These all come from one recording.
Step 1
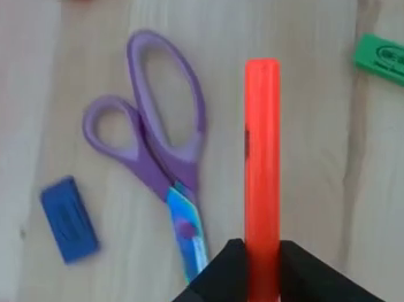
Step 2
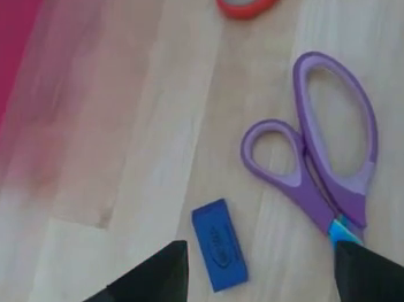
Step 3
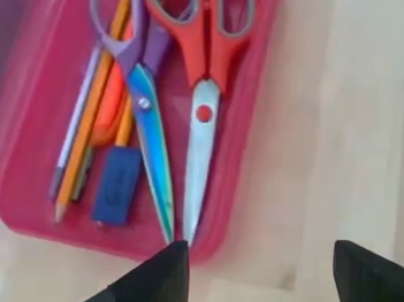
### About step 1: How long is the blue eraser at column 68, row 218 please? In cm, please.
4.8 cm

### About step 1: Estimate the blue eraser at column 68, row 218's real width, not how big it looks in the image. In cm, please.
2.3 cm

